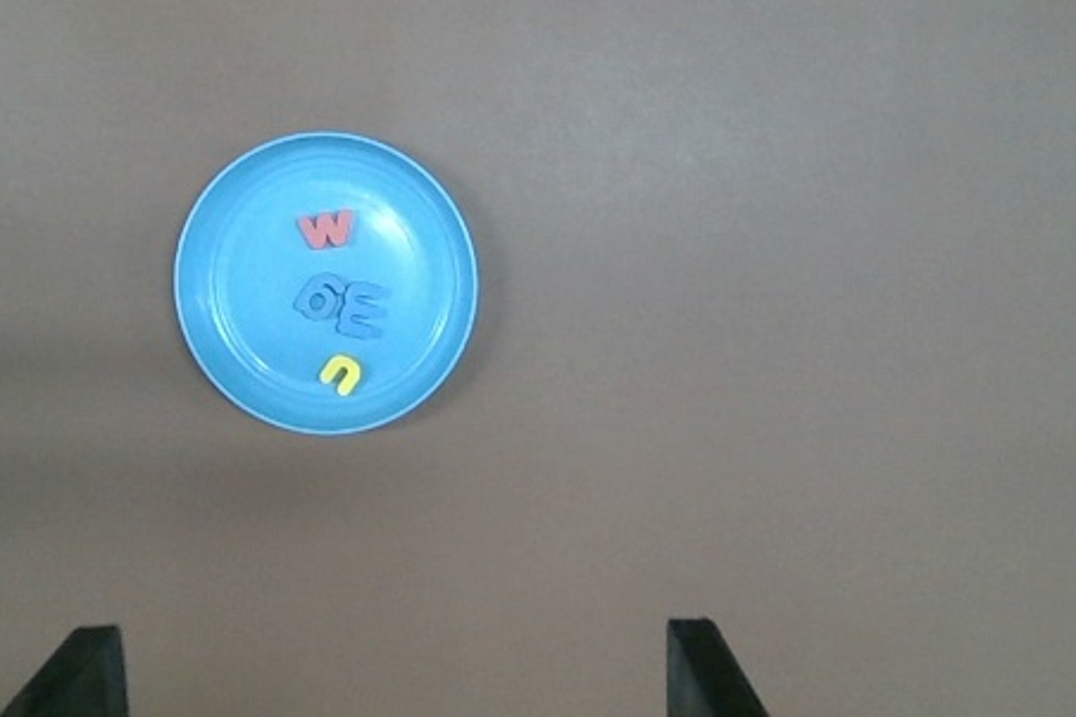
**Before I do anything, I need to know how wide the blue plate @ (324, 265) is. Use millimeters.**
196mm.

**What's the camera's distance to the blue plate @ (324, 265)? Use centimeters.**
62.1cm.

